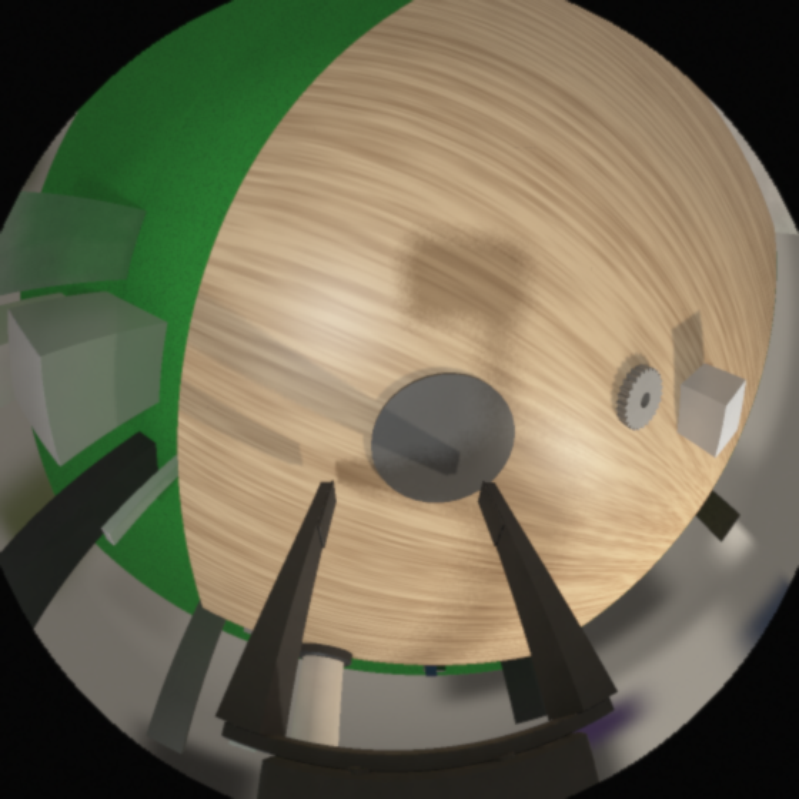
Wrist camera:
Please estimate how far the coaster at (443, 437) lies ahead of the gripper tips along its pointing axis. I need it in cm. The approach depth from the fingertips to the coaster at (443, 437) is about 1.5 centimeters.
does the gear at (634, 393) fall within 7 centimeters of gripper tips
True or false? false
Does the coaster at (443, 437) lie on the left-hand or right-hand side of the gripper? To center on the coaster at (443, 437), the arm must translate right.
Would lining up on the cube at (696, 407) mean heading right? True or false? true
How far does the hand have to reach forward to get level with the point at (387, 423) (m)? To be level with the point at (387, 423), the gripper must still advance 0.015 meters.
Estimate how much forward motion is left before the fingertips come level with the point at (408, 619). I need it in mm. Measured along the approach axis, the fingertips are short of the point at (408, 619) by 19 millimeters.
